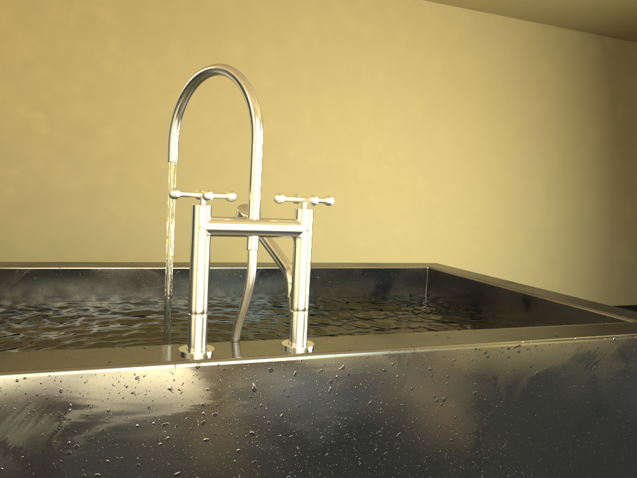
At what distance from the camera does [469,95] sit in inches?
191

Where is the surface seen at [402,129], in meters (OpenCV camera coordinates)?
(0.71, -0.85, 4.66)

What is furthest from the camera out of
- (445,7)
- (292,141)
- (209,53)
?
(445,7)

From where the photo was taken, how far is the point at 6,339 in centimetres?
124

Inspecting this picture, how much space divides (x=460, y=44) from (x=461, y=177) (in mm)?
1146

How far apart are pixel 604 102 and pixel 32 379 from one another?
5.86 m

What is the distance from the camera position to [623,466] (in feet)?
3.71

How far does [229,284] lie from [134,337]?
503 millimetres

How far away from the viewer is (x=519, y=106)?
5.06m

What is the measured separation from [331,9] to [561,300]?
352cm

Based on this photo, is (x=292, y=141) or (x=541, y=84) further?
(x=541, y=84)

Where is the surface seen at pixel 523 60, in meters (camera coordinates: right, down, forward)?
(1.87, -1.55, 5.04)

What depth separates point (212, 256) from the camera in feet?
13.7

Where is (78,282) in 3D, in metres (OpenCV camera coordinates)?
(-0.71, 0.16, 1.64)

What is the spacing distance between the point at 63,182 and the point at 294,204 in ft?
5.48

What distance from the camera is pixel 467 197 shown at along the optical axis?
4943 mm

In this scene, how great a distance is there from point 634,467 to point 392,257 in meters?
3.59

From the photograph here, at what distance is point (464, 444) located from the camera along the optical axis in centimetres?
98

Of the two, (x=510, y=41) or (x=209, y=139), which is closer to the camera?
(x=209, y=139)

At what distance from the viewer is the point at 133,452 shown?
2.55 ft

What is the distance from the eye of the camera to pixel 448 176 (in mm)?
4856

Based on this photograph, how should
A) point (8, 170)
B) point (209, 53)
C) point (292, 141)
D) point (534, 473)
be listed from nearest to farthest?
point (534, 473), point (8, 170), point (209, 53), point (292, 141)

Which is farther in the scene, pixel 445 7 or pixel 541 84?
pixel 541 84
